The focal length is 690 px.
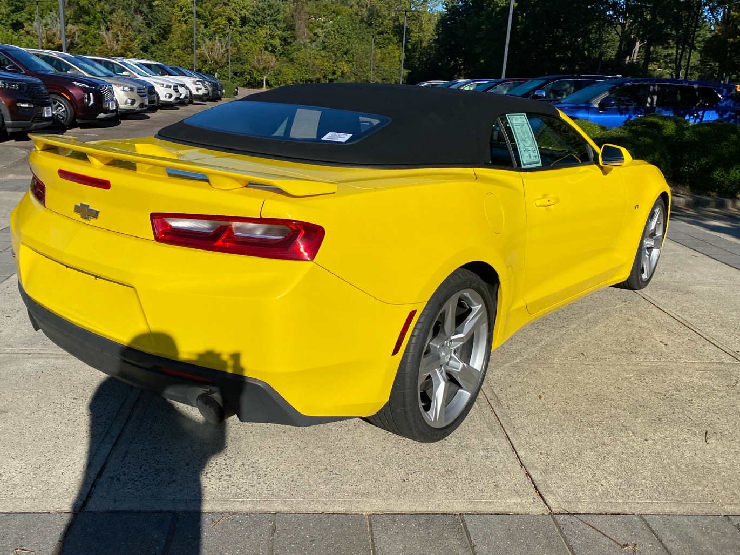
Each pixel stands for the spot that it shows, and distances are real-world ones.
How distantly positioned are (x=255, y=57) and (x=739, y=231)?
2234 inches

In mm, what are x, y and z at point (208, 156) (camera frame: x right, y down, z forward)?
(-711, -532, 3014)

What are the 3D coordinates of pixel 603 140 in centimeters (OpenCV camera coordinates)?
(328, -193, 970)

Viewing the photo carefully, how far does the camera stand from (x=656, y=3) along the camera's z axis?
33.4 m

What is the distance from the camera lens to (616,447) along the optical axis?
315 cm

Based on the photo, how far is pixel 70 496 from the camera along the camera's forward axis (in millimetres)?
2570

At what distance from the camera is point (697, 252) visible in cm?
696

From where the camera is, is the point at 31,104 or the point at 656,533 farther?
the point at 31,104

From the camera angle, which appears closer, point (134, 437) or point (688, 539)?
point (688, 539)

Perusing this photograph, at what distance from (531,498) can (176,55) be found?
6470 cm

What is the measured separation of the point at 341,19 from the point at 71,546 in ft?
263

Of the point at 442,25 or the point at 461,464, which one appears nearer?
the point at 461,464

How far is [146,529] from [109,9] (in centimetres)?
8008

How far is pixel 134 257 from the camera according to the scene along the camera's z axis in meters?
2.41

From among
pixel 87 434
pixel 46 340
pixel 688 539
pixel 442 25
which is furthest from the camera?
pixel 442 25

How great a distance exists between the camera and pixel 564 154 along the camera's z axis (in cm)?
412

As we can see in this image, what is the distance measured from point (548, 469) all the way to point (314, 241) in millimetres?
1475

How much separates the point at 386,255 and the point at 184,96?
24363 mm

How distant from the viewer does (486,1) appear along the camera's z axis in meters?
51.9

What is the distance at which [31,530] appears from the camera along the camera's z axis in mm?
2367

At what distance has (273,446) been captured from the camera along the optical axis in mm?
3005

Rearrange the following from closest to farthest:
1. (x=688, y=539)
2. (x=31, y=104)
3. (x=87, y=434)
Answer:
1. (x=688, y=539)
2. (x=87, y=434)
3. (x=31, y=104)

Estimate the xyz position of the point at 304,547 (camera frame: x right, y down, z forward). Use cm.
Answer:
(-22, 92, 237)
